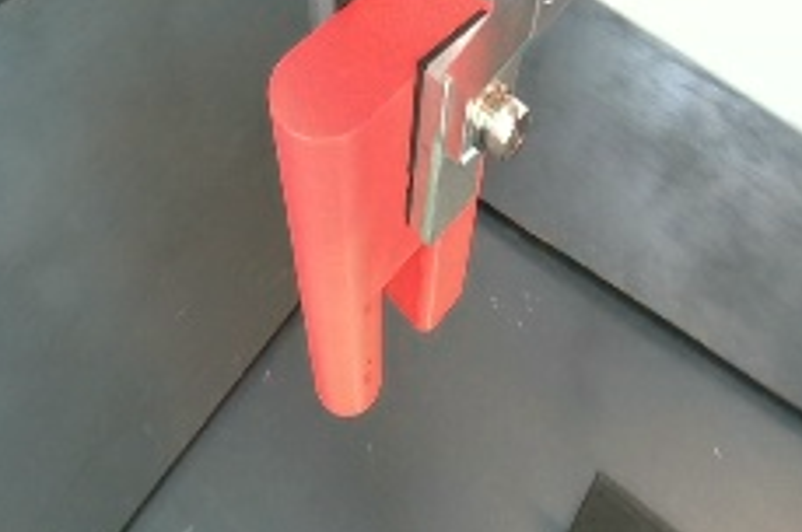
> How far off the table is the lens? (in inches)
12.7
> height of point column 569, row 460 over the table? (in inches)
0.0
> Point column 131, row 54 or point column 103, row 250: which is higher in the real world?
point column 131, row 54
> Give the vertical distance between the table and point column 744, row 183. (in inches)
2.8
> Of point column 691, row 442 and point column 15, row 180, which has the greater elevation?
point column 15, row 180
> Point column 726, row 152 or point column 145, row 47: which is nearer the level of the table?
point column 726, row 152
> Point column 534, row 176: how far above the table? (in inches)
1.3
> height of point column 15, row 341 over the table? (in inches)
3.4
